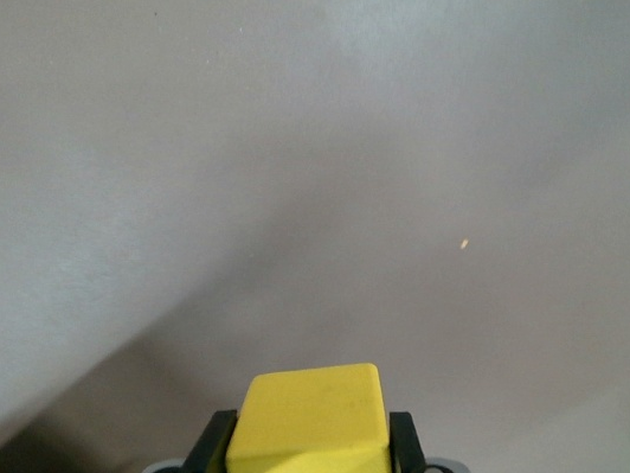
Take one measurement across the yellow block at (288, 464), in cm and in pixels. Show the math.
True size ~ 4.9 cm
Endpoints: (226, 471), (388, 453)
Size in the image = sqrt((388 - 226)**2 + (471 - 453)**2) = 163 px
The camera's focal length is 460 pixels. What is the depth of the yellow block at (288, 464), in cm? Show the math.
Depth = focal length * true size / size in the image = 460 * 4.9 / 163 = 13.8 cm
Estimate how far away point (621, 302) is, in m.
0.39
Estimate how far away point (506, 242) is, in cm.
36.6
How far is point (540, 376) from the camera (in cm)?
41.2
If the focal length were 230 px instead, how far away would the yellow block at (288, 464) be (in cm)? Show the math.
Depth = focal length * true size / size in the image = 230 * 4.9 / 163 = 6.9 cm
